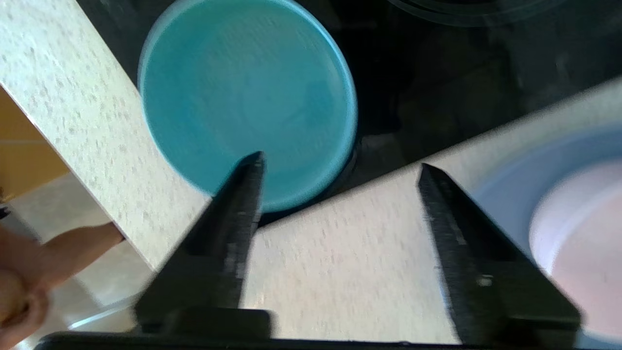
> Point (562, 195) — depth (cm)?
22.6 centimetres
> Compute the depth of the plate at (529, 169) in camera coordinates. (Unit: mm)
211 millimetres
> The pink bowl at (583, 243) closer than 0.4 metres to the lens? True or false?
true
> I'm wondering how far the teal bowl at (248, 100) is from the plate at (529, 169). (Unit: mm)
194 millimetres
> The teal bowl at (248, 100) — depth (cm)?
21.0 centimetres
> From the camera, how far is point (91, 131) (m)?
0.241 metres
